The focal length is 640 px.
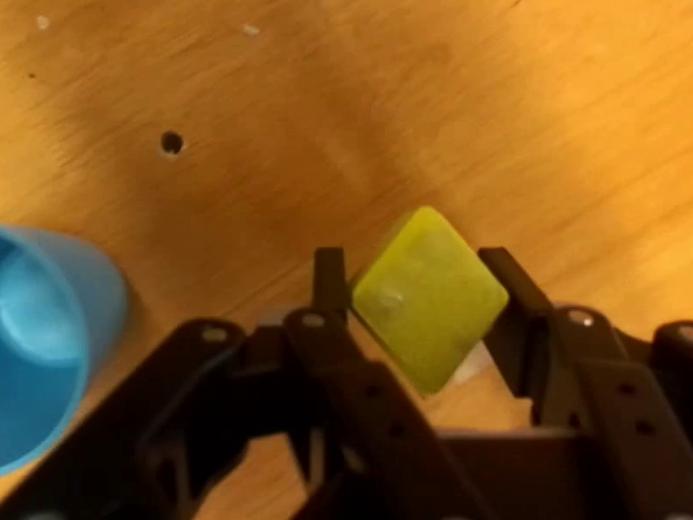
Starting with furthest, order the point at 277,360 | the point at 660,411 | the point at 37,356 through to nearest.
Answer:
1. the point at 37,356
2. the point at 277,360
3. the point at 660,411

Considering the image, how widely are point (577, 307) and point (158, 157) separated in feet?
0.58

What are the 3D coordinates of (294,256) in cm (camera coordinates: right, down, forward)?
(-2.1, -0.1, 25.5)

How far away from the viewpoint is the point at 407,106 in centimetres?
25.5

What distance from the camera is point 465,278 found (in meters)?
0.15

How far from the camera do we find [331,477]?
0.09 metres

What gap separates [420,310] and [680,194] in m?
0.17

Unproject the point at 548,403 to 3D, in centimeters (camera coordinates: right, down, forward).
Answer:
(3.9, 2.8, 12.9)

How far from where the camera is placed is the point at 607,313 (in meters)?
0.26

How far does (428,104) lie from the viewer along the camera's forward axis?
0.839 ft

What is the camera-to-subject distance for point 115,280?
0.24m

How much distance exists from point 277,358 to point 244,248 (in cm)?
13.9

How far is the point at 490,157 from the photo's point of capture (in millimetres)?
259

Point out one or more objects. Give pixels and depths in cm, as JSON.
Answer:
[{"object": "yellow-green block", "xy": [430, 299], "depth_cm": 15.3}]

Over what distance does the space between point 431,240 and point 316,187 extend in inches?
4.29

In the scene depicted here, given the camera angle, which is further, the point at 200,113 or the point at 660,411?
the point at 200,113

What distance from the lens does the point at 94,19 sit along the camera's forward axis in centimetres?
24.4
